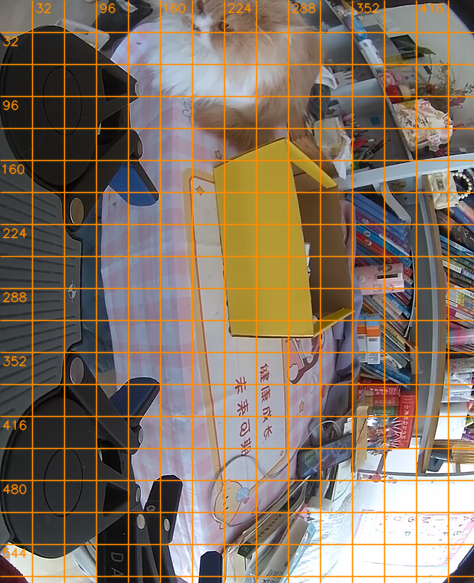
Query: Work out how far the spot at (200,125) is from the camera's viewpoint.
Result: Roughly 13.4 in from the viewpoint.
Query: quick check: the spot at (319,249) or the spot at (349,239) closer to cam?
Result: The spot at (319,249).
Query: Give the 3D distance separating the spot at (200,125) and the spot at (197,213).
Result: My estimate is 5.7 in.
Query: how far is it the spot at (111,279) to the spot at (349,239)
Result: 22.9 in
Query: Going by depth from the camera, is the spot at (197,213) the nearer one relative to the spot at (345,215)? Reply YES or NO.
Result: YES
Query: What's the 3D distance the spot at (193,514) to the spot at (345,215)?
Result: I'd say 29.3 in.
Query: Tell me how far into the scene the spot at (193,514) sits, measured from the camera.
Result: Maybe 11.4 in.
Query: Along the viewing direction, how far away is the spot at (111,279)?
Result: 15.0 in or so.
